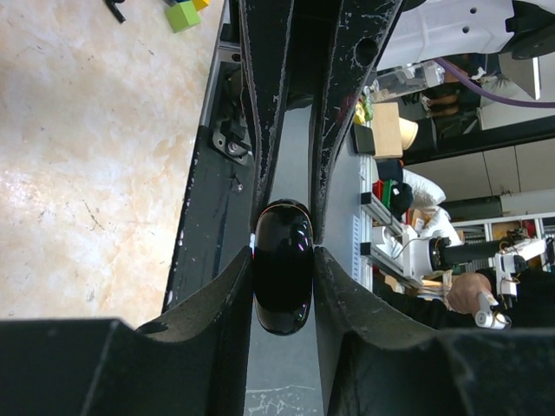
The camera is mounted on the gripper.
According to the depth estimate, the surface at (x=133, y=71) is 38.7 cm from the camera.
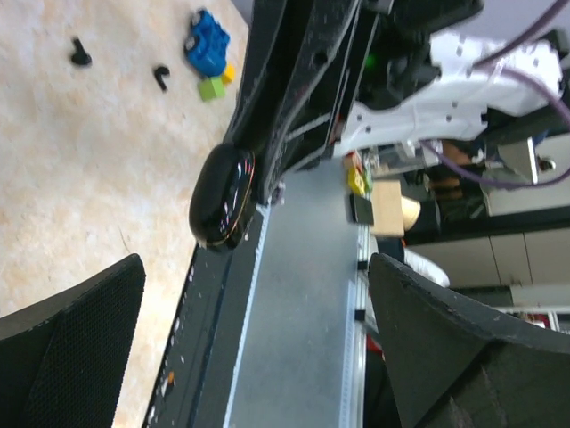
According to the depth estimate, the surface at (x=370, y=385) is 97.6 cm from the camera.
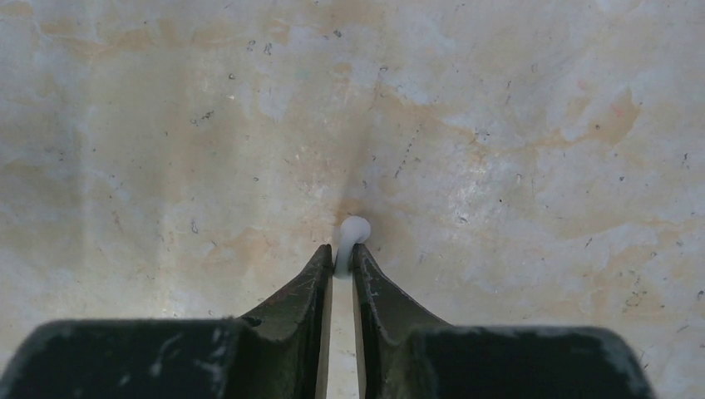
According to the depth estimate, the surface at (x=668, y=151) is 13.9 cm from the camera.
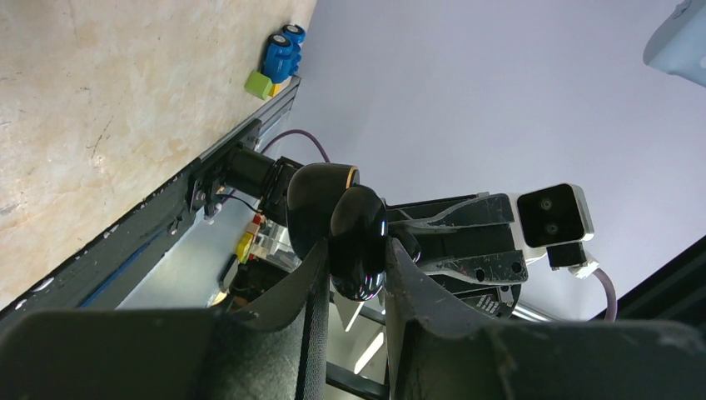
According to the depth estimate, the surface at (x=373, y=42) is 68.5 cm from the camera.
